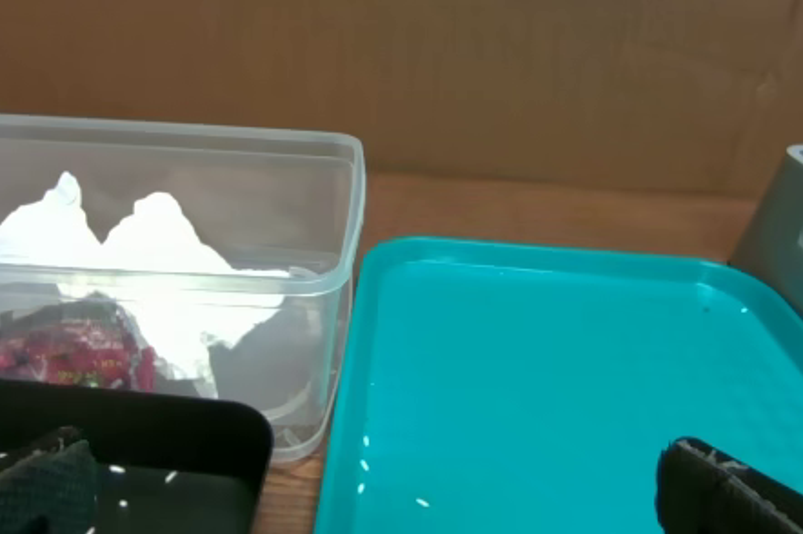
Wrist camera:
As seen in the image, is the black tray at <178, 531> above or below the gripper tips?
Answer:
below
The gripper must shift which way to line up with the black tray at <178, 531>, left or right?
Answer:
left
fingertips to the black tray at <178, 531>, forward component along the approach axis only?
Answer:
about 10.7 cm
